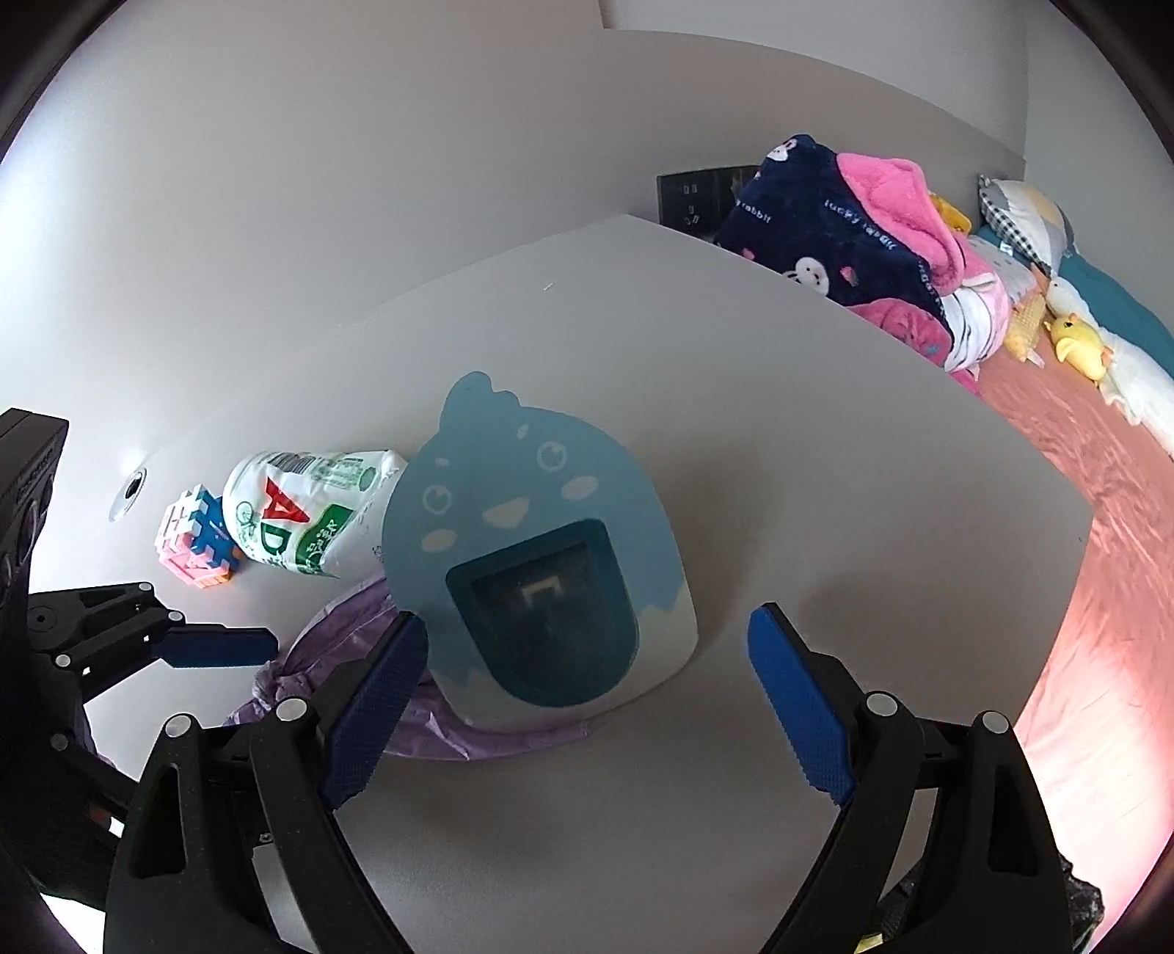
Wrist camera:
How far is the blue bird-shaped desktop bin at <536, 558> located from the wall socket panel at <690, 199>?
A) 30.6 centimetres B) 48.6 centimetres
B) 48.6 centimetres
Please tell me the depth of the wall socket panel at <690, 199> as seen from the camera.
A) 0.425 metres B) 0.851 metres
A) 0.425 metres
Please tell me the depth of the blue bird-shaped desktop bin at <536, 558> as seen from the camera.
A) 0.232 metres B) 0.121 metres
B) 0.121 metres
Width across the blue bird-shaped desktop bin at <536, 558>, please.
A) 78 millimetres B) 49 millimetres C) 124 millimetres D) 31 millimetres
A) 78 millimetres
